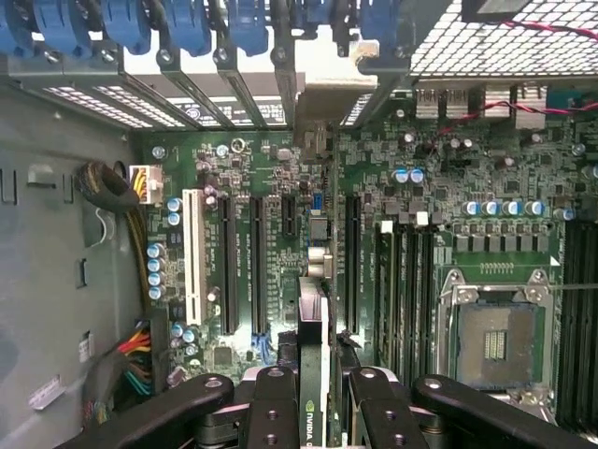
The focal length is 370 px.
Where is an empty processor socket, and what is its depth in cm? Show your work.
Position in the image: (495, 338)
Endpoints: (499, 389), (501, 302)
Apparent size = √((501 - 499)² + (389 - 302)²) = 87 px
Actual size ≈ 6.0 cm
Depth = focal length × actual size / apparent size = 370 × 6.0 / 87 = 25.5 cm
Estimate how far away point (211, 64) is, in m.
0.132
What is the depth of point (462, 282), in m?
0.243
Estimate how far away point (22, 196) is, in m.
0.149
